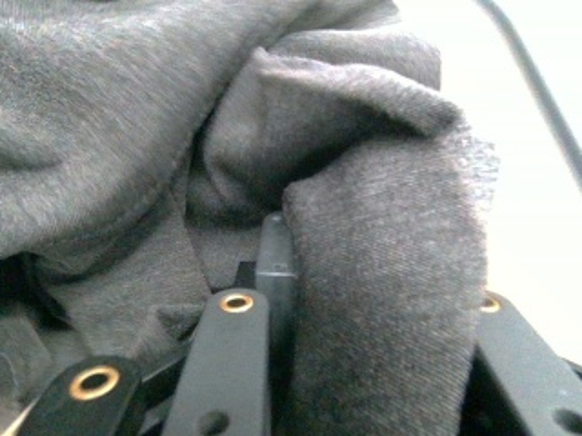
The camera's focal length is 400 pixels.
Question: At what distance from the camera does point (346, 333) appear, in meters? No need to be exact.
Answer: 0.07 meters, roughly.

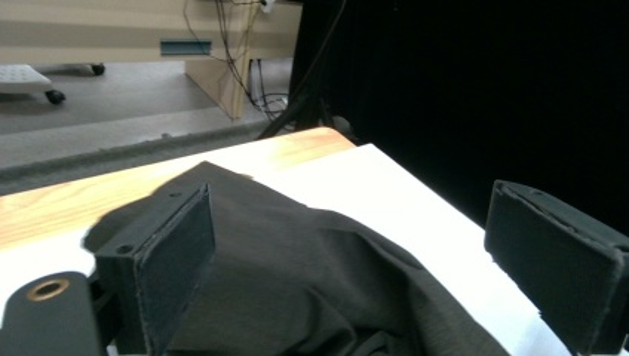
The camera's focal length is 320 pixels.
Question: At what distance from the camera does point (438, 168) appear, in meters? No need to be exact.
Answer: 1.34 meters, roughly.

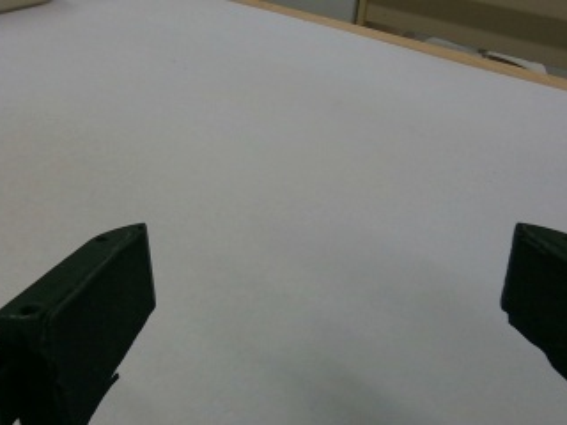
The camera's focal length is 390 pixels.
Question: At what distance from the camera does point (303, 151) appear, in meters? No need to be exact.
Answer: 0.24 meters, roughly.

